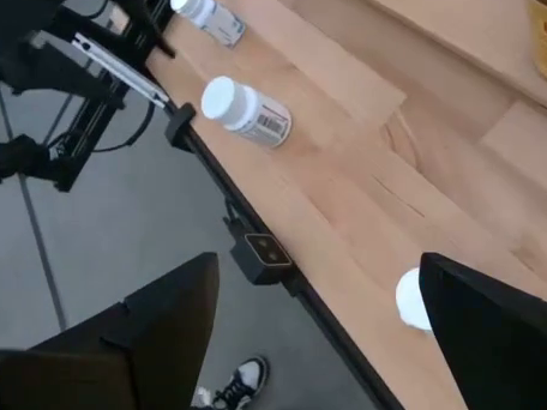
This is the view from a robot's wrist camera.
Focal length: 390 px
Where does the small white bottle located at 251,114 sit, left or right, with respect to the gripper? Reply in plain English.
Measured against the claw, the small white bottle located at 251,114 lies left.
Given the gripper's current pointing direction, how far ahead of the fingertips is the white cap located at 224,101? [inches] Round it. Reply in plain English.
The gripper's remaining advance to be level with the white cap located at 224,101 is 11 in.
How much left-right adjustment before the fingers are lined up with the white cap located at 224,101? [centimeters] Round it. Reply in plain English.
Measured sideways from the fingers, the position of the white cap located at 224,101 is 7 cm left.
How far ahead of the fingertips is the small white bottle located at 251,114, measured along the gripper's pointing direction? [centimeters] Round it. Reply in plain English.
Looking down the gripper's axis, the fingertips are behind the small white bottle located at 251,114 by 29 cm.
